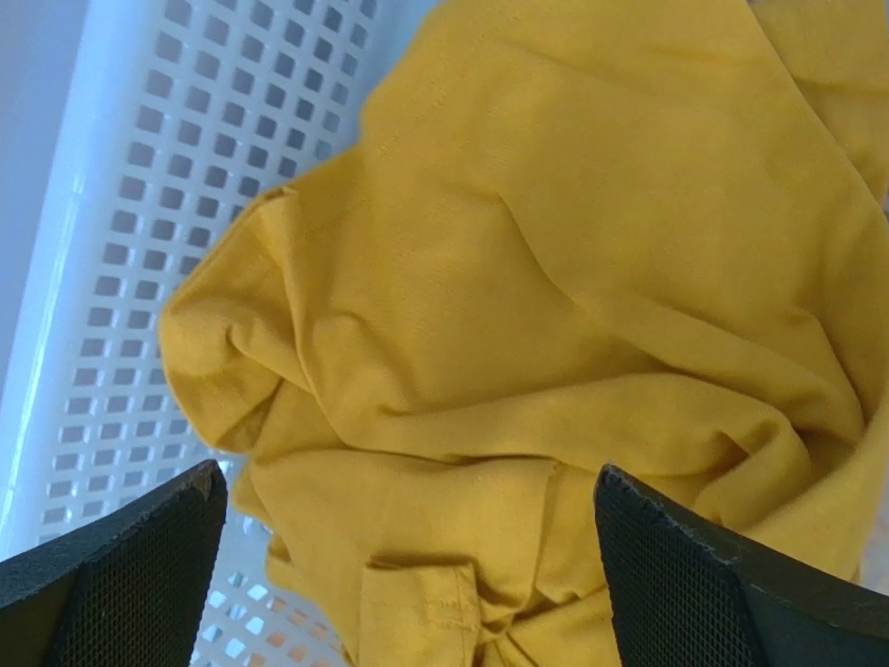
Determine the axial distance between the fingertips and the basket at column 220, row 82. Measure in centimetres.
about 12.1 centimeters
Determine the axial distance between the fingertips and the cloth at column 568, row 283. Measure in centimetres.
about 8.2 centimeters
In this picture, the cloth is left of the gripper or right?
right
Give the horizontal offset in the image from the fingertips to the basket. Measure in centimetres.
left: 5.8 centimeters
